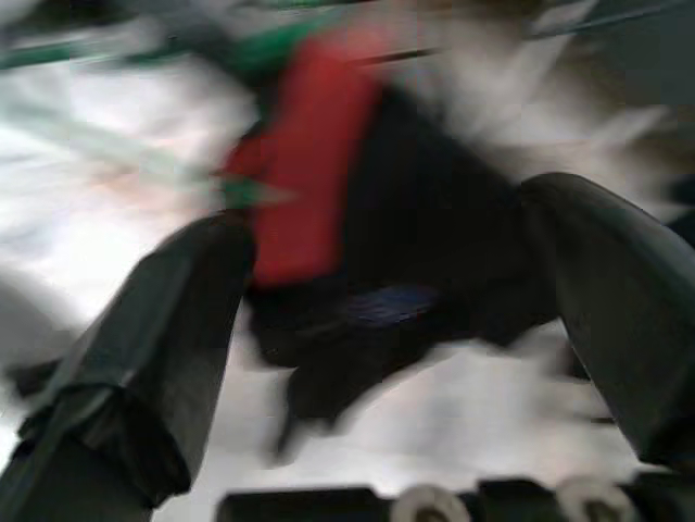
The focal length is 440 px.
For this image, determine the depth of the surface at column 154, row 313. Round it.
~6 centimeters.
Would you say the surface at column 583, row 340 lies more than 15 centimeters from where the camera is? Yes or no?
No.
i need the depth for the surface at column 189, row 317
Round it.
~7 centimeters.
When you look at this picture and think about how far things are from the camera, which would you say is nearer, the surface at column 442, row 446 or the surface at column 143, row 278?
The surface at column 143, row 278.
depth of the surface at column 573, row 320
Round it.
~8 centimeters.
What's the z-distance of the surface at column 564, row 247 from the camera? Round it.
~9 centimeters.
Give an estimate of the distance between the surface at column 573, row 320 and the surface at column 154, row 313. Round it.
~7 centimeters.
Work out how far the surface at column 564, row 247 is from the surface at column 189, row 317. Round it.
~7 centimeters.
